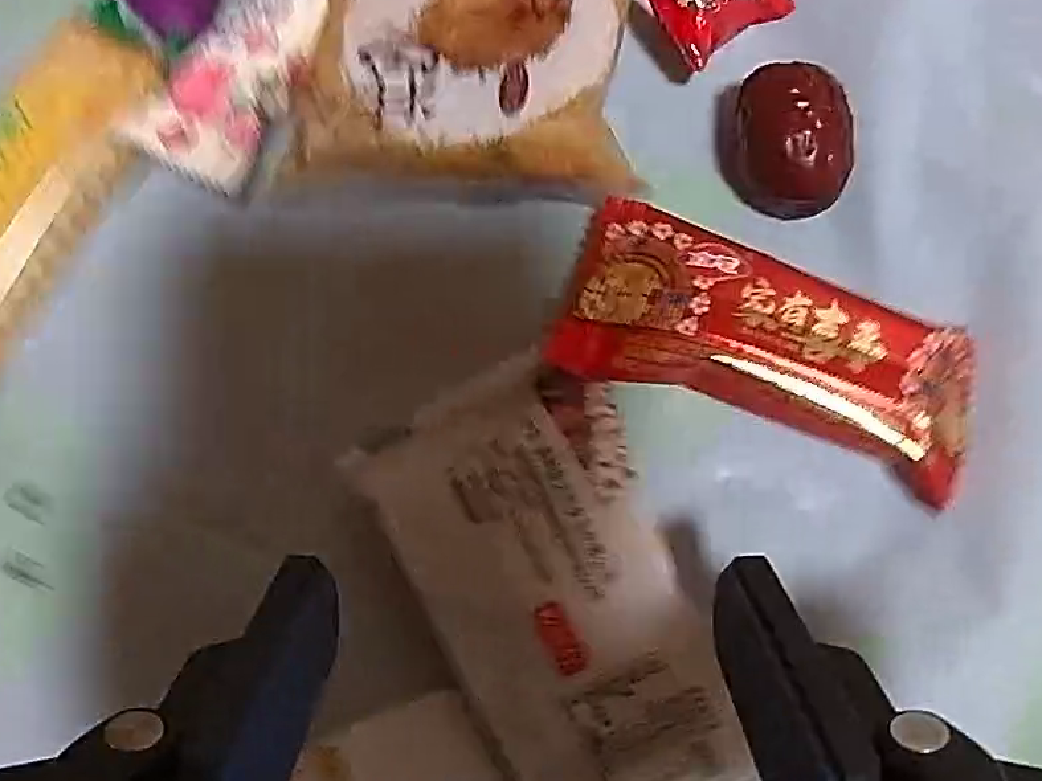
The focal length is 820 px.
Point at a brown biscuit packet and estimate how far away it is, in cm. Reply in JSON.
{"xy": [475, 37], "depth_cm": 14.7}
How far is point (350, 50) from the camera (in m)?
0.150
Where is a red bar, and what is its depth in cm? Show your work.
Location: (752, 344)
Edges: (750, 413), (805, 273)
Apparent span = √((805 − 750)² + (413 − 273)²) = 150 px
True span ≈ 2.5 cm
Distance = focal length × true span / apparent span = 820 × 2.5 / 150 = 13.7 cm
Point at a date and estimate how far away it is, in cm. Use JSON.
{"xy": [788, 131], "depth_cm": 14.0}
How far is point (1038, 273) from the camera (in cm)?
14.4
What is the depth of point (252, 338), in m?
0.156
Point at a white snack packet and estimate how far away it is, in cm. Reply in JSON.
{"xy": [555, 553], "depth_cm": 12.0}
